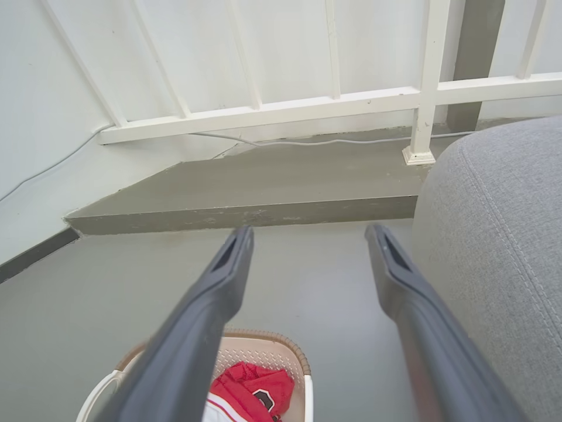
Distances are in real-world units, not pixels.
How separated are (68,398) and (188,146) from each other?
2.364 feet

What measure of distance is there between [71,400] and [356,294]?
0.576 meters

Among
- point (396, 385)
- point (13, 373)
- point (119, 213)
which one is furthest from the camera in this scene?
point (119, 213)

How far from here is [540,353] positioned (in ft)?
0.589

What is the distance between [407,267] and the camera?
0.282ft

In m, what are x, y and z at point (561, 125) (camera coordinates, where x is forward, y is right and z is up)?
(0.298, 0.321, 0.099)

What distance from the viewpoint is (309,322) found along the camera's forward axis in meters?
0.552

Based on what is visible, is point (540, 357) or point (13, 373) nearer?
point (540, 357)

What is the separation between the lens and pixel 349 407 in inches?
17.07

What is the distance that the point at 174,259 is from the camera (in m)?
0.754

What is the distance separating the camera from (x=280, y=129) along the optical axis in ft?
3.123

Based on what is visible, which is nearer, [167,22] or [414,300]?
[414,300]

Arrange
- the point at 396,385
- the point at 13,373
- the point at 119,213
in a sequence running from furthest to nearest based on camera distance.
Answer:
the point at 119,213 > the point at 13,373 > the point at 396,385

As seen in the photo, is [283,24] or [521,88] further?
[283,24]

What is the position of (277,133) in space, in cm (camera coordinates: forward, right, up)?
(95.9, -1.2, 25.9)

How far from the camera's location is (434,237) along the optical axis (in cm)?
34.9

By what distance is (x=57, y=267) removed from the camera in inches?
32.57

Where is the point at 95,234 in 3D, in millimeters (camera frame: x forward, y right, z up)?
(901, -567, -72)

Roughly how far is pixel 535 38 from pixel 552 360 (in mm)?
649

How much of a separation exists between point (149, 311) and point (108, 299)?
13.0 centimetres

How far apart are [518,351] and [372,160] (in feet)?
2.066

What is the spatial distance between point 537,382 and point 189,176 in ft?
2.924

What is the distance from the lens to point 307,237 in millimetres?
710
